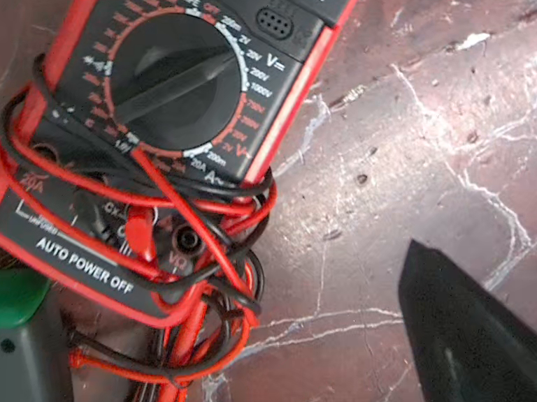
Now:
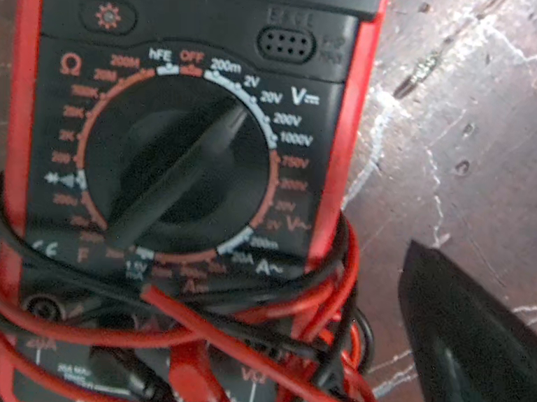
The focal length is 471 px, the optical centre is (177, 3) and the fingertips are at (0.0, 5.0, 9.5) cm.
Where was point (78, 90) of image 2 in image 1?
[129, 4]
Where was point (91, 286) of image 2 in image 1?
[89, 145]
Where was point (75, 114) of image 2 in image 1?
[121, 20]
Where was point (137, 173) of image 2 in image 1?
[148, 76]
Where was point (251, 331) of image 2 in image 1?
[192, 209]
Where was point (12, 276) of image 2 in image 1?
[30, 124]
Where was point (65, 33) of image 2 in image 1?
out of view
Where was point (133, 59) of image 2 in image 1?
out of view
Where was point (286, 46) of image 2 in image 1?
[273, 24]
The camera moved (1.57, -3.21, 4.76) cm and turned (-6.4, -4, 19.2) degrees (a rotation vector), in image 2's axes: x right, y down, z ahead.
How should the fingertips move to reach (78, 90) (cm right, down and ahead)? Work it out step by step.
Same point in image 1: (129, 4)
Lens distortion: small
Without the rotation = (129, 4) rotated by (6.4, 4, -19.2) degrees = (156, -37)
Disparity in y = -37 - 90 = -127 px
Pixels from centre = -37 - 3 = -40 px
Depth = (focal length * move down - pixels from centre * move ahead) / disparity = (471 * (-3.21) - (-40) * 4.76) / (-127) = (-1511.91 - (-190.4)) / (-127) = -1321.51 / (-127) = 10.4 cm
Right of the camera = (x - centre x) * depth / focal length = (78 - 177) * 10.4 / 471 = -2.2 cm
Down from the camera = (y - centre y) * depth / focal length = (90 - 3) * 10.4 / 471 = 1.9 cm
From the fingertips = (right, down, depth) - fingertips = (-2.2, 1.9, 10.4) - (0.0, 5.0, 9.5) = (-2.2, -3.1, 0.9) cm
Would closing now pinch that exact spot? no
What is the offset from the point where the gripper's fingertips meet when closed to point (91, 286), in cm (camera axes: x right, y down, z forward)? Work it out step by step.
Same point in image 1: (89, 145)
Lens distortion: small
Without the rotation = (89, 145) rotated by (6.4, 4, -19.2) degrees = (165, 104)
Disparity in y = 104 - 286 = -182 px
Pixels from centre = 104 - 3 = 101 px
Depth = (focal length * move down - pixels from centre * move ahead) / disparity = (471 * (-3.21) - 101 * 4.76) / (-182) = (-1511.91 - 480.76) / (-182) = -1992.67 / (-182) = 10.9 cm
Right of the camera ≈ -2.0 cm
Down from the camera ≈ 6.1 cm
From the fingertips = (right, down, depth) - fingertips = (-2.0, 6.1, 10.9) - (0.0, 5.0, 9.5) = (-2.0, 1.1, 1.4) cm
Would closing now pinch that exact spot? maybe
